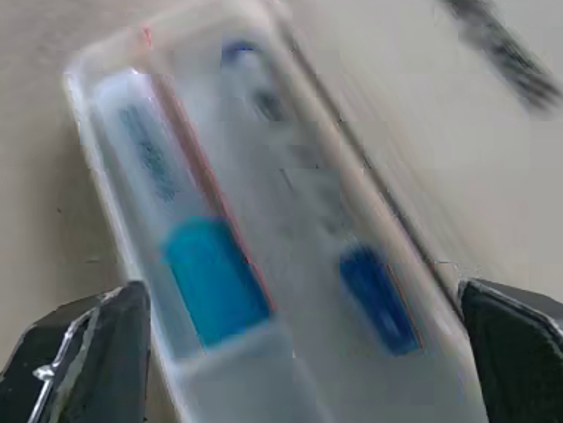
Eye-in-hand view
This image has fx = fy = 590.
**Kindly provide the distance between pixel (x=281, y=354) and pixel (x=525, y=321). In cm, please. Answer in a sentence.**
That's roughly 10.6 centimetres.

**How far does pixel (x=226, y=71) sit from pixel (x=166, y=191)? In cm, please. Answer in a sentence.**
I get 5.3 centimetres.

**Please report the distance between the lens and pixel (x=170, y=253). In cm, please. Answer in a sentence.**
It's roughly 19.4 centimetres from the lens.

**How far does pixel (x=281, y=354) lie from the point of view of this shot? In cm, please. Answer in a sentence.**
That's 17.7 centimetres.

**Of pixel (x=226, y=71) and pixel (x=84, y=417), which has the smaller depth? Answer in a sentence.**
The nearer one is pixel (x=84, y=417).

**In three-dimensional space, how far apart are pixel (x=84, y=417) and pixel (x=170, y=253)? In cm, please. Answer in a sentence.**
That's roughly 13.2 centimetres.

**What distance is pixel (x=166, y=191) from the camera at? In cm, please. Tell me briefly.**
Somewhere near 20.5 centimetres.

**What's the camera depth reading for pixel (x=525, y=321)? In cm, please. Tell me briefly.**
8.1 centimetres, roughly.

